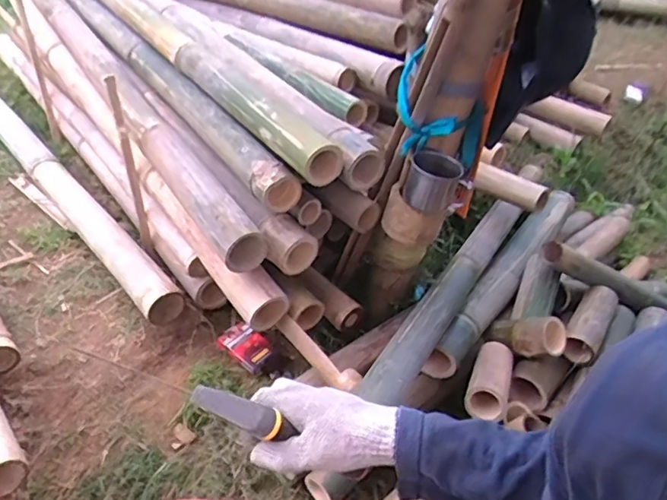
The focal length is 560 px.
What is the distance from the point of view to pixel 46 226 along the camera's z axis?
121.8cm

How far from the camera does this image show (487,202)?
1.404 meters

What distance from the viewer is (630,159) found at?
1.797m

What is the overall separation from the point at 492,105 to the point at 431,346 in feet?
1.270

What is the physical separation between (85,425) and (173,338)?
0.202 m

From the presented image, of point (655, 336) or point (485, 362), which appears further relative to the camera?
point (485, 362)

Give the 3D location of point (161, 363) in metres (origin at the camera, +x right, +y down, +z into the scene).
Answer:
(-0.297, 0.196, 0.969)

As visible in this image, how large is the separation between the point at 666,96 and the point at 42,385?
7.283 feet

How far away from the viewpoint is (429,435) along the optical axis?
49.5cm

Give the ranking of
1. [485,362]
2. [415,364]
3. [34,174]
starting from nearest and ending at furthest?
1. [415,364]
2. [485,362]
3. [34,174]

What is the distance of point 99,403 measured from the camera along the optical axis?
2.957ft

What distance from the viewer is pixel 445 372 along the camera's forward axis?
3.065 feet

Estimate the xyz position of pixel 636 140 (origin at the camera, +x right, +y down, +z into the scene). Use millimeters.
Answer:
(1012, -365, 1877)

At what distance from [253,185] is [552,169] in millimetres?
1029

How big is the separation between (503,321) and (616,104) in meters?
1.358

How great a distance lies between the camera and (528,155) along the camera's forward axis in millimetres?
1647

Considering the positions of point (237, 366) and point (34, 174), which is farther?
point (34, 174)

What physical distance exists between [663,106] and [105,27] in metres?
1.854

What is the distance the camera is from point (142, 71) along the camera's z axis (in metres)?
1.177

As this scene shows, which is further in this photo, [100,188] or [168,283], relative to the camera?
[100,188]

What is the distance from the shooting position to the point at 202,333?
3.376 feet

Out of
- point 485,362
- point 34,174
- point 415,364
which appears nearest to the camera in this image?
point 415,364

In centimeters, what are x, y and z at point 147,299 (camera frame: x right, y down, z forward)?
(-30.9, 8.3, 93.0)
